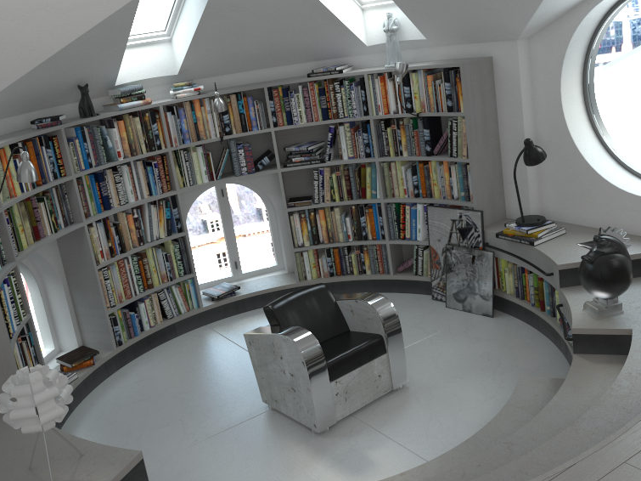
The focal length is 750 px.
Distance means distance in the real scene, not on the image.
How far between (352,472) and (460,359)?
1477 millimetres

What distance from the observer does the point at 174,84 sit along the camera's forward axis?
6.48 metres

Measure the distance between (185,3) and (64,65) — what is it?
44.8 inches

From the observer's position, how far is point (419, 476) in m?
4.02

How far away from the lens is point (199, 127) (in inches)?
260

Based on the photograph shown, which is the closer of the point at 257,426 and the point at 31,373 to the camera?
the point at 31,373

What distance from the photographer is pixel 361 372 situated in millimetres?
5008

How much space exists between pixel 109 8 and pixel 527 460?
2614mm

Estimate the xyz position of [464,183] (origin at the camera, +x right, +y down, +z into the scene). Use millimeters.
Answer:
(1203, -478, 6234)

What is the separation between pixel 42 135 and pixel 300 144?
2.31 meters

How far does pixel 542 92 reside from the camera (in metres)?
5.83

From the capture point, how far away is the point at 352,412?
16.4ft

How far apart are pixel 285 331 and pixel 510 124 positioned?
2.59 meters

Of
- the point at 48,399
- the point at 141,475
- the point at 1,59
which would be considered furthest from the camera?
the point at 141,475

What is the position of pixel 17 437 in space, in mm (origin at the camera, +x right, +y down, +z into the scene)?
(-1587, 1028, 4011)

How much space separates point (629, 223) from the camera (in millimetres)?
5514

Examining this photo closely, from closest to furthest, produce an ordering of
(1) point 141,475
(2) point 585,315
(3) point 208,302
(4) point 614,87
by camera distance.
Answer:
(1) point 141,475, (2) point 585,315, (3) point 208,302, (4) point 614,87

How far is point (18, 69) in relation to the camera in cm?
303

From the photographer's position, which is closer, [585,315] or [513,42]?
[585,315]

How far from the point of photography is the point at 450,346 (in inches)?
228

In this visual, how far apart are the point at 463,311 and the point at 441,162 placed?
1.28 m

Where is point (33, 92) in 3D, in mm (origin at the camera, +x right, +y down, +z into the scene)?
(-2137, -1105, 5611)

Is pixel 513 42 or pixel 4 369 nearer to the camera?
pixel 4 369
